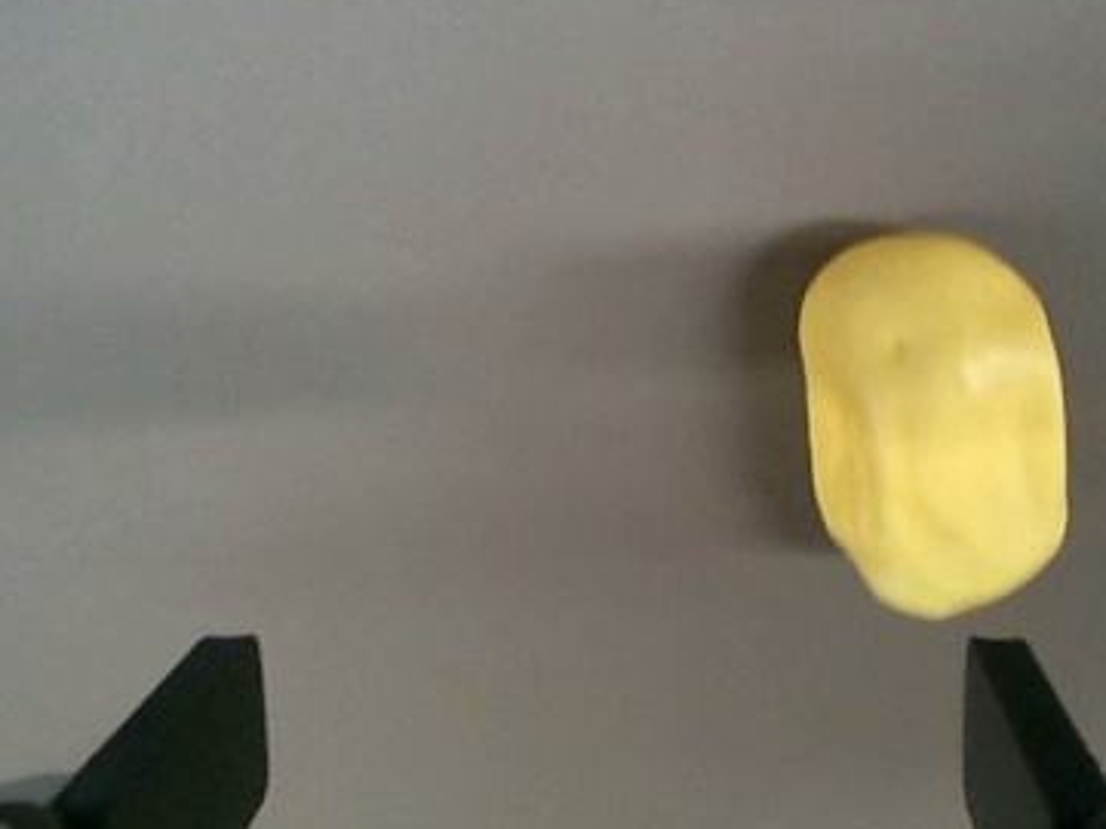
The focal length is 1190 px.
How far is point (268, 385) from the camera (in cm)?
28.0
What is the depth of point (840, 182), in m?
0.269
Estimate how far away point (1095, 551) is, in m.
0.305
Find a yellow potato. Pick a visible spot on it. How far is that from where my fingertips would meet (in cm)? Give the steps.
Where the fingertips would meet: pixel (616, 714), depth ≈ 16.4 cm
Yellow potato: pixel (923, 342), depth ≈ 23.5 cm
Forward = object depth − fingertip depth = 23.5 − 16.4 = 7.1 cm
Right of the fingertips ≈ 5.6 cm
Down from the fingertips ≈ -4.7 cm
Straight-line distance = √(forward² + right² + down²) = √(7.1² + 5.6² + (-4.7)²) = 10.2 cm
